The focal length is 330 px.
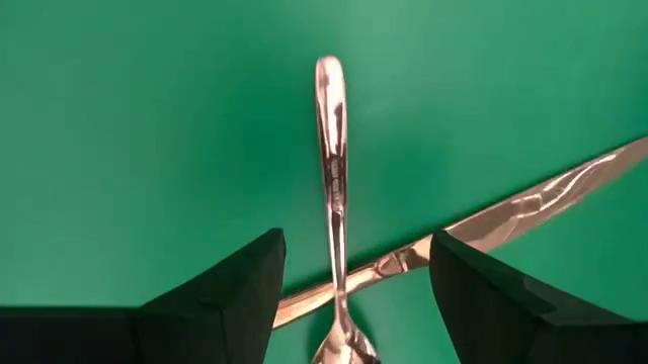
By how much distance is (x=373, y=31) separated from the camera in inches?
4.49

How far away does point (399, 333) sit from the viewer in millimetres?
154

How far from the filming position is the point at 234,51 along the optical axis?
113 mm

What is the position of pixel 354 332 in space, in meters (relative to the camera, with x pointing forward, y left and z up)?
(0.147, -0.013, -0.067)

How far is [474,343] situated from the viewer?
0.255 ft

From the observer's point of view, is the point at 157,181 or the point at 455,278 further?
the point at 157,181

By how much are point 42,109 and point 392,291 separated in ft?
0.506

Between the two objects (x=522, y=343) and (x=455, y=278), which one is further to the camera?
(x=455, y=278)

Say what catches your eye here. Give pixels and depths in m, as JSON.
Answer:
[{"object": "knife", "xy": [527, 206], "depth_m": 0.134}, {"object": "copper handle", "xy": [331, 152], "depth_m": 0.123}]

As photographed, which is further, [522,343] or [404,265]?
[404,265]

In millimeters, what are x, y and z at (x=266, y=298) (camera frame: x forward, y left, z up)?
(83, 15, -30)

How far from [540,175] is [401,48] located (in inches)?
3.05

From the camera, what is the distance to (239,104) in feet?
0.390

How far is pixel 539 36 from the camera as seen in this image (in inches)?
4.60

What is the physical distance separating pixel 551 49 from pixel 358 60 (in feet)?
0.232

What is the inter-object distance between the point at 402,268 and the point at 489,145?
0.201 ft

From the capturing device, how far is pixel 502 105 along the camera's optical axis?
0.406 feet

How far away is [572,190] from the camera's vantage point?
0.438ft
